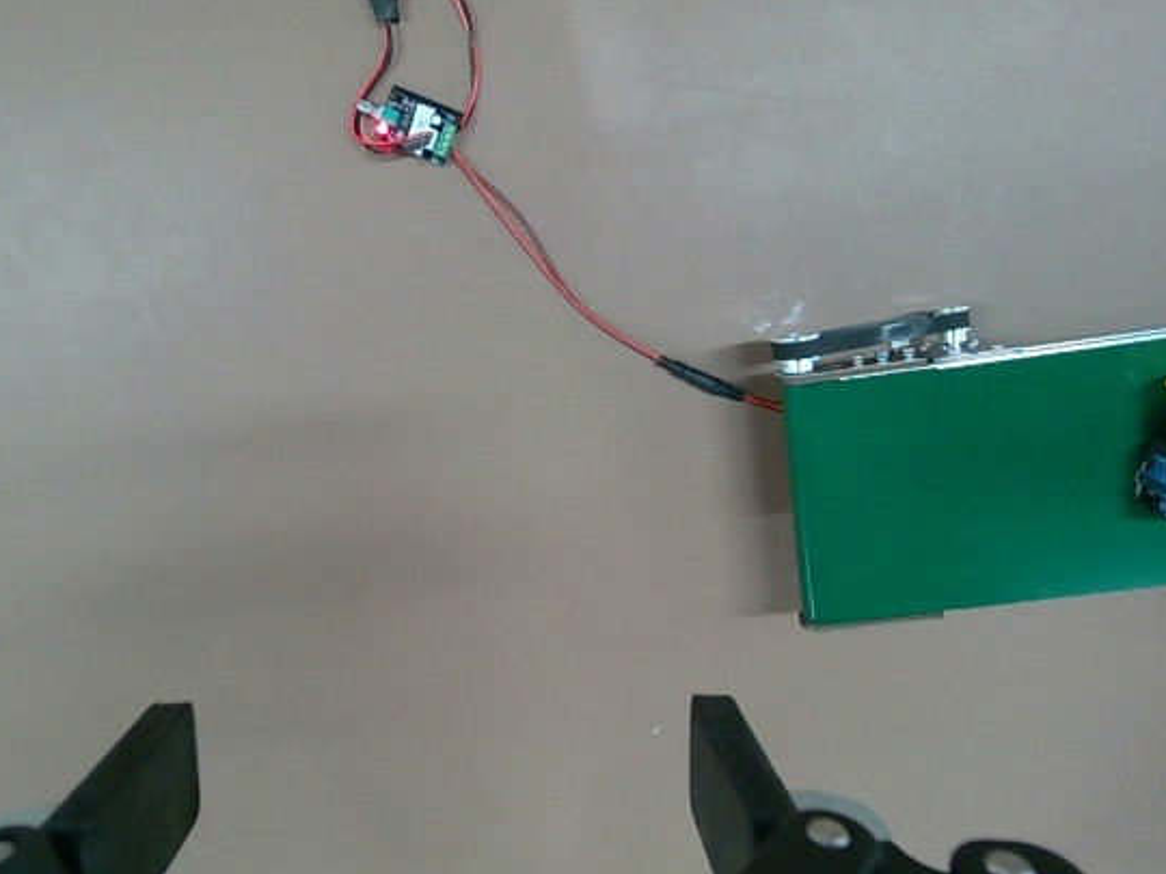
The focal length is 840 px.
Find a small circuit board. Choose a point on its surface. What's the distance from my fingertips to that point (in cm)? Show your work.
Where the fingertips would meet: pixel (448, 718), depth ≈ 16.4 cm
Small circuit board: pixel (411, 113), depth ≈ 52.9 cm
Ahead = object depth − fingertip depth = 52.9 − 16.4 = 36.5 cm
Right of the fingertips ≈ -4.7 cm
Down from the fingertips ≈ -24.5 cm
Distance = √(ahead² + right² + down²) = √(36.5² + (-4.7)² + (-24.5)²) = 44.2 cm
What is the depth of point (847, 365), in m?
0.486
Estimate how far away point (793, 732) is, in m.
0.591
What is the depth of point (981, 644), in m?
0.570
